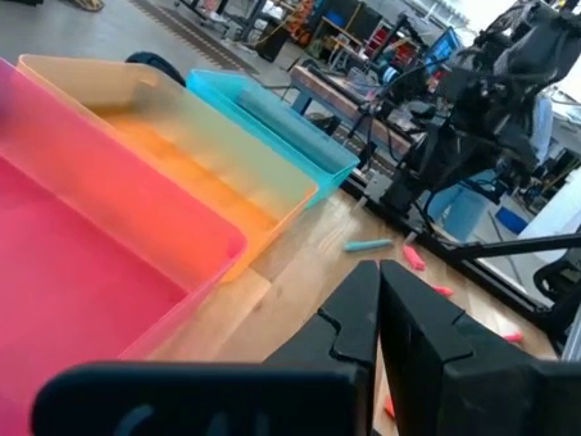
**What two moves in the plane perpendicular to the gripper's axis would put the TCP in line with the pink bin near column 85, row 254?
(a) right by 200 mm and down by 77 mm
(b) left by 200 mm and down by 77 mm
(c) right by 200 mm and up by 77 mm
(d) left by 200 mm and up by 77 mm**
b

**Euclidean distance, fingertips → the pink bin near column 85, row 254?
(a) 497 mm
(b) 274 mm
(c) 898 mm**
b

